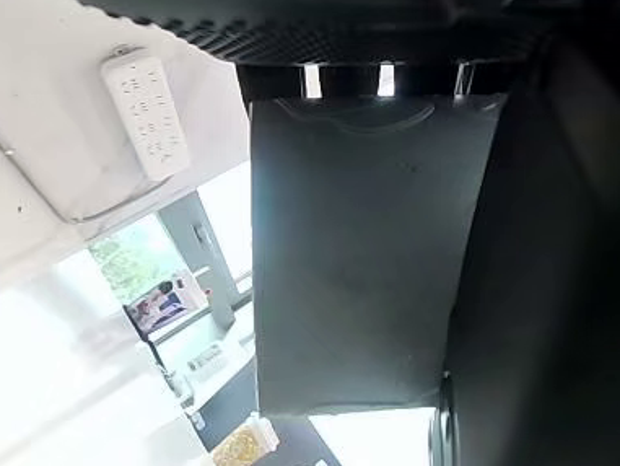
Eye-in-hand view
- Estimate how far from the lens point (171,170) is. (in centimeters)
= 87.8
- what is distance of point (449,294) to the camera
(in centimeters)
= 8.8
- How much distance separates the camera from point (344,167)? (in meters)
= 0.091
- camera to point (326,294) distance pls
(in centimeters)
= 9.2
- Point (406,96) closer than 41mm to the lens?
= No.
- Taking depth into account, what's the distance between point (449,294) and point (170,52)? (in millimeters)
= 717
